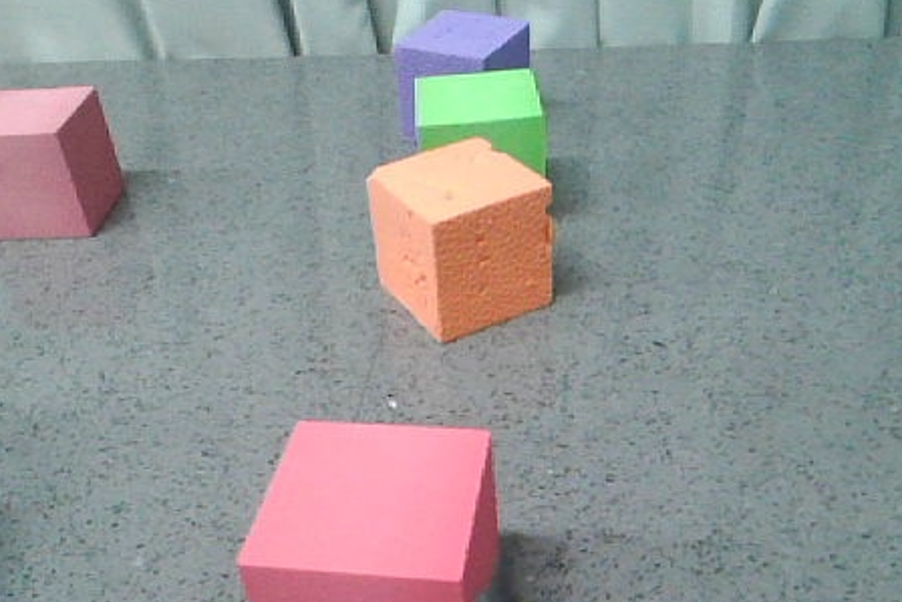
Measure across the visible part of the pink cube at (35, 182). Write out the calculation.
Actual size ≈ 8.0 cm
Opposite edges: (32, 88), (38, 235)
Size in pixels = √((38 − 32)² + (235 − 88)²) = 147 px
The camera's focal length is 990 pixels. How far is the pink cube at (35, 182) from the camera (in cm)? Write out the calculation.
Distance = focal length × actual size / size in pixels = 990 × 8.0 / 147 = 53.9 cm
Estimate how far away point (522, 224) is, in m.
0.425
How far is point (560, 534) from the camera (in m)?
0.348
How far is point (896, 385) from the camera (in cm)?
39.6
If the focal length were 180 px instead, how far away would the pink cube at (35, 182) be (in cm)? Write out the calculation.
Distance = focal length × actual size / size in pixels = 180 × 8.0 / 147 = 9.8 cm
